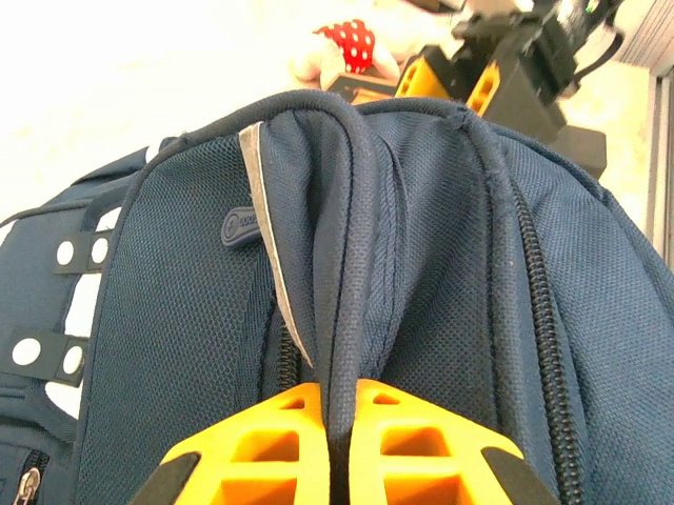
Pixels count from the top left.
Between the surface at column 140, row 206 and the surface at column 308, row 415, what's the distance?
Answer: Roughly 102 mm.
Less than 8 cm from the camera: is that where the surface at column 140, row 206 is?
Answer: Nope.
